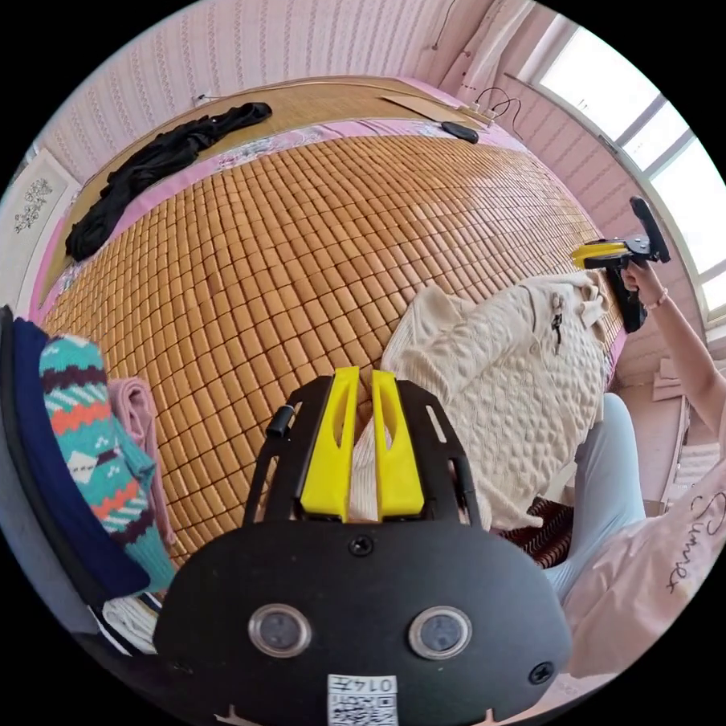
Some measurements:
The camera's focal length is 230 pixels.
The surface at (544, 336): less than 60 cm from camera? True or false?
true

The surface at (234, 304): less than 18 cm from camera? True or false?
false

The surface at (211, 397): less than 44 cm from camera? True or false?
true

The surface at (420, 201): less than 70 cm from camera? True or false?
true

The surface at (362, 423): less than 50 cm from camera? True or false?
true

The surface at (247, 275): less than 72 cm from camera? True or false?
true

